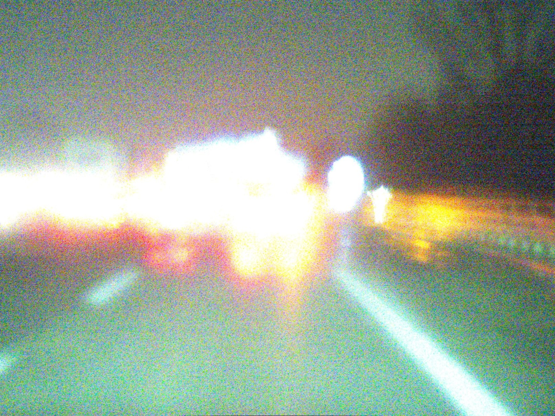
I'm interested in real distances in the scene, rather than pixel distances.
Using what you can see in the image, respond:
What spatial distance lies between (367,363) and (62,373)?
9.07ft

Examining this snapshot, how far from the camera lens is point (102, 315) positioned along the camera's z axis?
14293 mm

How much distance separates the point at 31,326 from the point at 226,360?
3138mm

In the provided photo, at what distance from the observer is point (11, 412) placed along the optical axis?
8193mm

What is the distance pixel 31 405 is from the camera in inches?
330

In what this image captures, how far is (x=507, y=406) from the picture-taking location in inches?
331

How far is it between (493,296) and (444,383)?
306 inches

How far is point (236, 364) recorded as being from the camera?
34.6ft

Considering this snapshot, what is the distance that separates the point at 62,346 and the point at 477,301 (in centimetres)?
755

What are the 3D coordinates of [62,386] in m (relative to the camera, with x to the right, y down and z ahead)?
(-1.70, 1.40, 9.39)

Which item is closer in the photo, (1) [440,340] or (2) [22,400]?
(2) [22,400]

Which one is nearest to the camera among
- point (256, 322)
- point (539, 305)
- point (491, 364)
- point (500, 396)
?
point (500, 396)

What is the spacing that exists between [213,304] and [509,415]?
7961 millimetres

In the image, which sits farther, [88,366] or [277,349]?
[277,349]

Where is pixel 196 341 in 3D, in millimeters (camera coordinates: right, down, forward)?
(-809, 1324, 11815)

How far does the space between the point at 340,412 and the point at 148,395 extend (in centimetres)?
147

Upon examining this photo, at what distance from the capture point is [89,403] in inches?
338

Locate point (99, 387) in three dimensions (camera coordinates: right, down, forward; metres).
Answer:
(-1.37, 1.38, 9.17)

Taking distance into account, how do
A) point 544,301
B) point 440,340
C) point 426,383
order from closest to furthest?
point 426,383
point 440,340
point 544,301

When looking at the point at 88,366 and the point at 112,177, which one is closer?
the point at 88,366

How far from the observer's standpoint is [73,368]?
395 inches

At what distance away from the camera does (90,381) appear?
9.46 metres

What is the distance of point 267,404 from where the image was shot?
28.3ft
